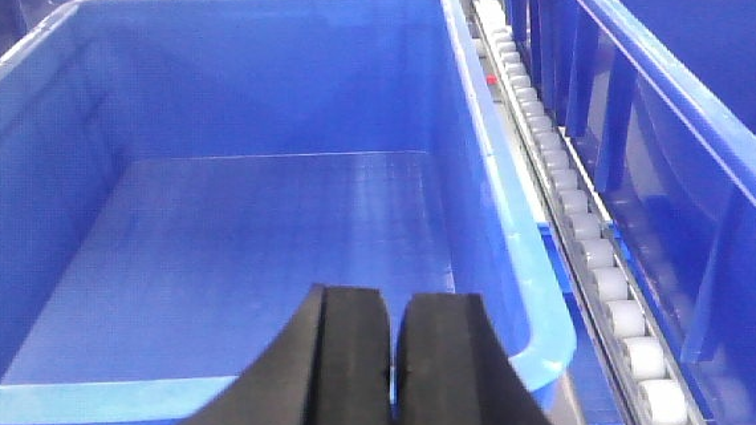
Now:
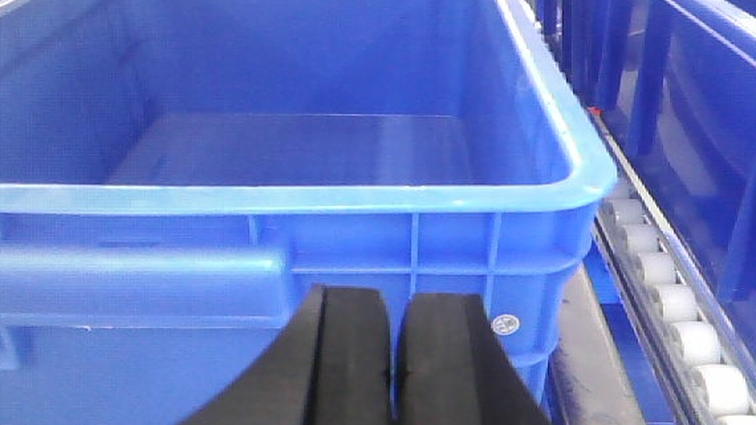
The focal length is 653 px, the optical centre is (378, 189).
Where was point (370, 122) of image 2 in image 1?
[344, 161]
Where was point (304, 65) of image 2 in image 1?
[274, 109]
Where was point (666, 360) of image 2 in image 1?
[636, 420]
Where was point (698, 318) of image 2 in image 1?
[666, 372]
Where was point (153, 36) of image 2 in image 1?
[118, 89]
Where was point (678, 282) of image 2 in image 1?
[647, 332]
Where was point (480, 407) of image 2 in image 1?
on the gripper
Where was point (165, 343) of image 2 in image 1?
out of view
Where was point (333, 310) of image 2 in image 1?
on the gripper
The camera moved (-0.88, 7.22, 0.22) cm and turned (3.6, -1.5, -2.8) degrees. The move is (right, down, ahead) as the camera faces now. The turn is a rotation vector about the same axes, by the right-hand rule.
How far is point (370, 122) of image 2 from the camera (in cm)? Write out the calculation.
Match in image 1: (344, 161)
Lens distortion: small
Without the rotation = (344, 161) rotated by (-3.6, 1.5, 2.8) degrees = (362, 201)
Shift in y = 201 − 122 = 79 px
Pixels from centre = 201 − 189 = 12 px
Depth = (focal length × move down − pixels from centre × move ahead) / shift = (653 × 7.22 − 12 × 0.22) / 79 = (4714.66 − 2.64) / 79 = 4712.02 / 79 = 59.6 cm
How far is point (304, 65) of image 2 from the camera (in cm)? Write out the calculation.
Match in image 1: (274, 109)
Lens distortion: small
Without the rotation = (274, 109) rotated by (-3.6, 1.5, 2.8) degrees = (295, 146)
Shift in y = 146 − 65 = 81 px
Pixels from centre = 146 − 189 = -43 px
Depth = (focal length × move down − pixels from centre × move ahead) / shift = (653 × 7.22 − (-43) × 0.22) / 81 = (4714.66 − (-9.46)) / 81 = 4724.12 / 81 = 58.3 cm
